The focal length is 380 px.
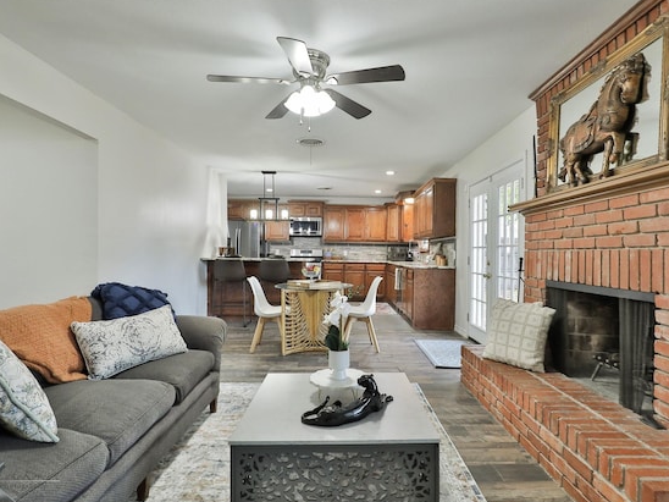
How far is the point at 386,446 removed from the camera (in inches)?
55.4

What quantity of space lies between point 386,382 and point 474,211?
334 cm

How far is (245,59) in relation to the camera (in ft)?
8.37

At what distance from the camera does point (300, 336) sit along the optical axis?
434 cm

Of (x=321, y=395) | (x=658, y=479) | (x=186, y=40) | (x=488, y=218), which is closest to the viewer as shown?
(x=658, y=479)

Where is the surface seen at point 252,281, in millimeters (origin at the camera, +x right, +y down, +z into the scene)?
(-945, 353, 4476)

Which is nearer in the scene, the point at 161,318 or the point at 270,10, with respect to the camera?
the point at 270,10

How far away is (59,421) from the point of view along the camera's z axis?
4.97 feet

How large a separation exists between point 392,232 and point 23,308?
720 cm

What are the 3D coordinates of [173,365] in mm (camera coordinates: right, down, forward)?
(-904, 649, 2203)

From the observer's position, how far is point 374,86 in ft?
9.47

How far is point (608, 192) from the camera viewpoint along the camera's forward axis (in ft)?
6.64

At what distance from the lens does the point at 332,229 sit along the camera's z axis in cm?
878

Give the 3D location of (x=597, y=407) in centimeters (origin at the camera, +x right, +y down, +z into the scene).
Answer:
(136, 80, 192)

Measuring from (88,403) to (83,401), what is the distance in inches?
1.4

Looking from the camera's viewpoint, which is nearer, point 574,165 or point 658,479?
point 658,479

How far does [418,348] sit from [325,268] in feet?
13.4

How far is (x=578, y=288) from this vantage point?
2.34 meters

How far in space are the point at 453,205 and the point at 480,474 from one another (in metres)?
4.18

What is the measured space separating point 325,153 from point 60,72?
2856mm

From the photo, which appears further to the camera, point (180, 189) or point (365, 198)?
point (365, 198)

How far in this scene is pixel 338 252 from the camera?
29.8ft

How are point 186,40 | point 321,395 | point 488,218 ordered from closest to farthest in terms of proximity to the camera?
1. point 321,395
2. point 186,40
3. point 488,218
